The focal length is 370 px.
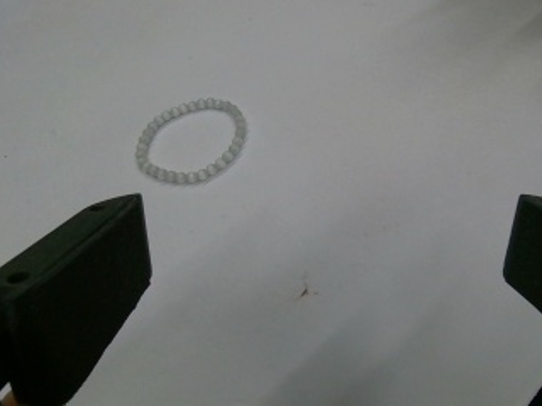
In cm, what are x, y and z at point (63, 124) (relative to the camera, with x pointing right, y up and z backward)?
(-12.8, 4.9, -23.9)

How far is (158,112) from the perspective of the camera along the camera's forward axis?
23.3cm

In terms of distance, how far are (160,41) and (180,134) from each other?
0.343ft

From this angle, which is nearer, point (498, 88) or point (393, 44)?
point (498, 88)

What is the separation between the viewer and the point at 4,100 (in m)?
0.262

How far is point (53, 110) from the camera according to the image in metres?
0.248

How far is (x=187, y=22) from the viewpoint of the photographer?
29.1 centimetres

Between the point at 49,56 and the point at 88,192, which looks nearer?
the point at 88,192

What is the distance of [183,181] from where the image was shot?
0.648ft

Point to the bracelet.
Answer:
[192,142]

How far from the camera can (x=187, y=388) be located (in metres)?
0.141

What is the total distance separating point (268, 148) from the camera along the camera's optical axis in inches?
8.01

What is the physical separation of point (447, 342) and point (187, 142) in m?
0.165

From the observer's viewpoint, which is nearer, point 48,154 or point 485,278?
point 485,278

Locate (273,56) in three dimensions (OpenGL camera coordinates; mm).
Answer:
(2, 100, -251)

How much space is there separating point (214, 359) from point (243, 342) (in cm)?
1.3

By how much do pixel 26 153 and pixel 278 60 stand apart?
0.165 meters

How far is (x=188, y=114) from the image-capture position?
229 millimetres
